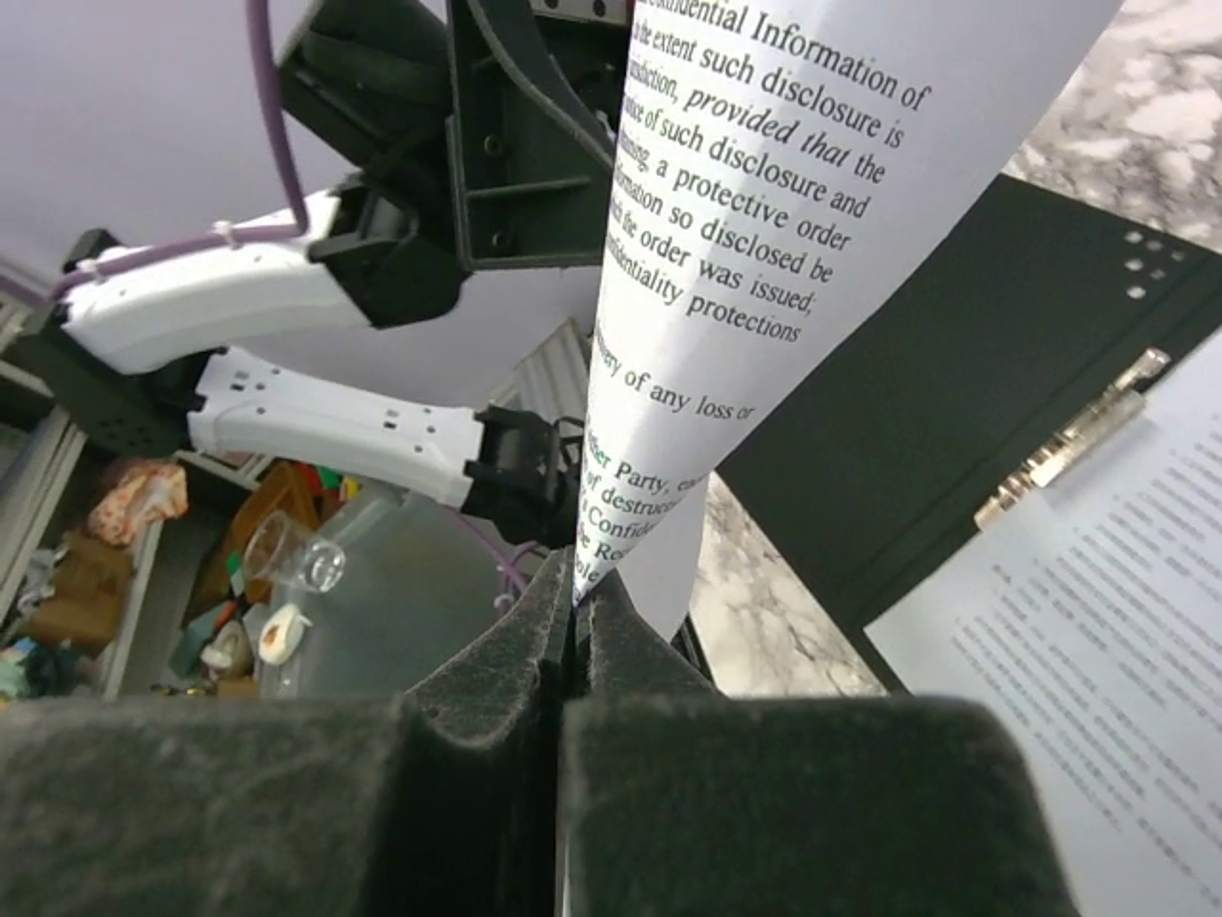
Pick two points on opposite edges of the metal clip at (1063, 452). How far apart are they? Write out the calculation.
Actual span ≈ 13.8 cm
Opposite edges: (981, 528), (1169, 357)
Apparent span = √((1169 − 981)² + (528 − 357)²) = 254 px
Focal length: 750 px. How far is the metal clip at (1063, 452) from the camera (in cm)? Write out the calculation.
Distance from the camera = focal length × actual span ÷ apparent span = 750 × 13.8 ÷ 254 = 40.7 cm
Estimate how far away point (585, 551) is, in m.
0.119
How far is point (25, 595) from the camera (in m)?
1.939
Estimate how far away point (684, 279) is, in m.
0.098
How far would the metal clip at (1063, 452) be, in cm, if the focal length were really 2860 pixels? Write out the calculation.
Distance from the camera = focal length × actual span ÷ apparent span = 2860 × 13.8 ÷ 254 = 155.4 cm
